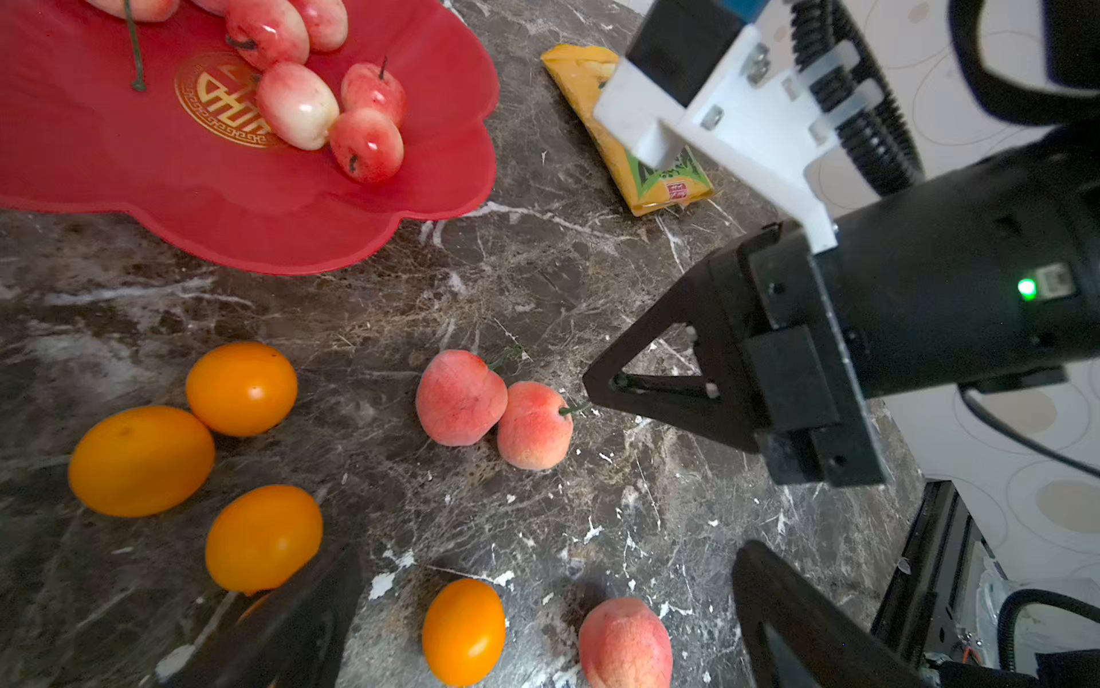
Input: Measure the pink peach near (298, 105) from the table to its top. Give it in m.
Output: It's 0.037 metres tall.
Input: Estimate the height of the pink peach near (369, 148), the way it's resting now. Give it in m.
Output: I'd say 0.036 metres.
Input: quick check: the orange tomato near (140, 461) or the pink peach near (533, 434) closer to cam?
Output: The orange tomato is in front.
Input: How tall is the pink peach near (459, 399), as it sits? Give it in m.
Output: Its top is 0.038 metres up.
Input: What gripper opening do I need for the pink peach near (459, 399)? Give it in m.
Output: It's about 0.038 metres across.
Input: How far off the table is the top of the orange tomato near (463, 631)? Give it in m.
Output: It reaches 0.030 metres.
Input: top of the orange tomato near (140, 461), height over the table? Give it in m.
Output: It reaches 0.030 metres.
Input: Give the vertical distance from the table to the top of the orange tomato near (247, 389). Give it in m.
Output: It reaches 0.029 metres.
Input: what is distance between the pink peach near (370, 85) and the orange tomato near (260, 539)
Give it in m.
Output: My estimate is 0.211 metres.
